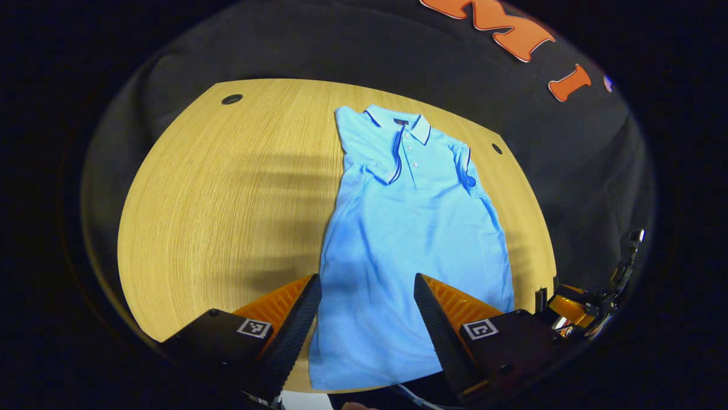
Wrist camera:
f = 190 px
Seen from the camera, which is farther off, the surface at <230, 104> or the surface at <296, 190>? surface at <230, 104>
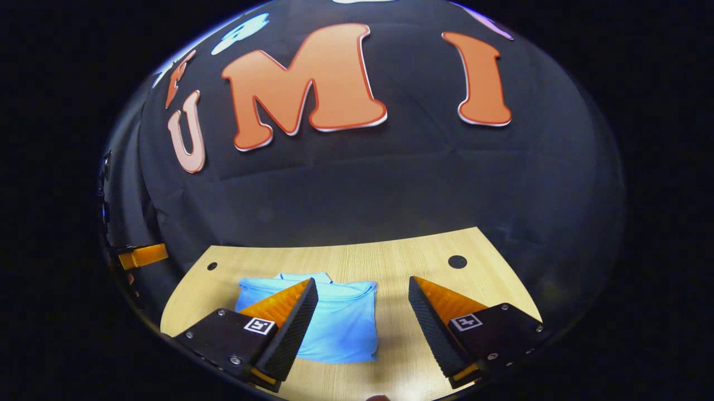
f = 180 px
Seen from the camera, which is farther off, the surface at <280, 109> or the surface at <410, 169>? surface at <410, 169>
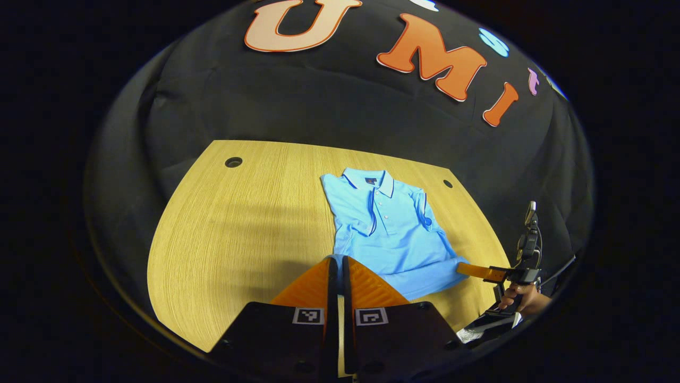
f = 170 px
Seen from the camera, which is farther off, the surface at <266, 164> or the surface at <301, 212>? surface at <266, 164>
